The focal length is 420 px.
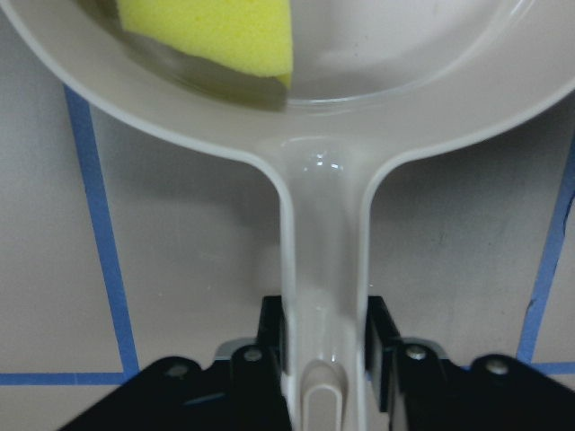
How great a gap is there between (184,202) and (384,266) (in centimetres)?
11.0

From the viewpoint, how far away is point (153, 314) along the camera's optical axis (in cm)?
23.6

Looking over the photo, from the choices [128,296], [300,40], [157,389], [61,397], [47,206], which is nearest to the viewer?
[157,389]

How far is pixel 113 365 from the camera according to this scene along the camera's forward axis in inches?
9.82

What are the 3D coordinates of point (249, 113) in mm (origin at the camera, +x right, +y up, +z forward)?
(-20, 44, 183)

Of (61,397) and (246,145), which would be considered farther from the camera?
(61,397)

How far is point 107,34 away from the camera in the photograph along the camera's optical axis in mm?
163

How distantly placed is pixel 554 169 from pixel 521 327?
9.6 cm

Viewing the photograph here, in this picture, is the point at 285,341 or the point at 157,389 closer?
the point at 157,389

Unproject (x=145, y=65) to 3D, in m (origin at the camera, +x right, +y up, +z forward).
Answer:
(-0.062, 0.062, 0.175)

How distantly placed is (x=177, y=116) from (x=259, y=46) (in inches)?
2.01

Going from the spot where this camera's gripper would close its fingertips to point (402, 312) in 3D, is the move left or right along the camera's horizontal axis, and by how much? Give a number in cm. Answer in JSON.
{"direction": "right", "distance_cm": 5.0}

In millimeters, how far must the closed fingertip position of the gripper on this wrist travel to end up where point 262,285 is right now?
77

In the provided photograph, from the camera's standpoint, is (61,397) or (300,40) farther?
(61,397)

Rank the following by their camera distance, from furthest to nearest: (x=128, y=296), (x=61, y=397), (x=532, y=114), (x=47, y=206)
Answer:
(x=61, y=397), (x=128, y=296), (x=47, y=206), (x=532, y=114)

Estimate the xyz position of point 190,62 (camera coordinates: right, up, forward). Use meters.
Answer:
(-0.045, 0.066, 0.182)

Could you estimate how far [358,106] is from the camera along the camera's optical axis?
0.189 m

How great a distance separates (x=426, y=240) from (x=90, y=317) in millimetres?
190

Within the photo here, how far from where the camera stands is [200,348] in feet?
0.807

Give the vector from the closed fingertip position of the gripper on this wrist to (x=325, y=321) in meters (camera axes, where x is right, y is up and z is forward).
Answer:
(0.001, -0.002, 0.003)

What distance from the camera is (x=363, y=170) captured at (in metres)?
0.147

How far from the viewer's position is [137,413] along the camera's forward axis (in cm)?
8.7

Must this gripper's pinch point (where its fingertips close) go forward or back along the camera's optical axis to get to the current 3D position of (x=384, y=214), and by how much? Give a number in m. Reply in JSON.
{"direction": "forward", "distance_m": 0.056}

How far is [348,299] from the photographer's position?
155mm

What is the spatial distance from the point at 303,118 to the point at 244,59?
1.39 inches

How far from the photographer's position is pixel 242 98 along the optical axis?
0.188 metres

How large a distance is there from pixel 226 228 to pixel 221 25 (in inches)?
3.78
